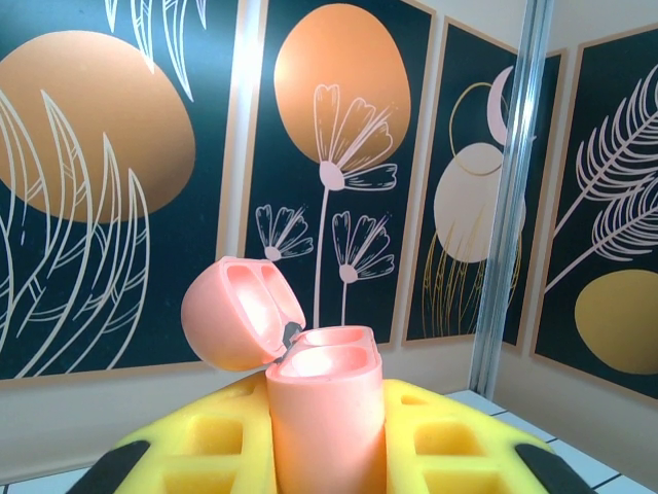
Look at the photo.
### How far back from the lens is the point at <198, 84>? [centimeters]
54.7 centimeters

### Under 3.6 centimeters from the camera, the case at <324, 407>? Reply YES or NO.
NO

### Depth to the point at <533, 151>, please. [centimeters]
85.5 centimeters

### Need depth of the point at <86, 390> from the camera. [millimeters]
530 millimeters

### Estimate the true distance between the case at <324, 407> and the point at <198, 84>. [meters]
0.569 meters

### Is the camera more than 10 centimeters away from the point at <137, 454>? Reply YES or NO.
NO

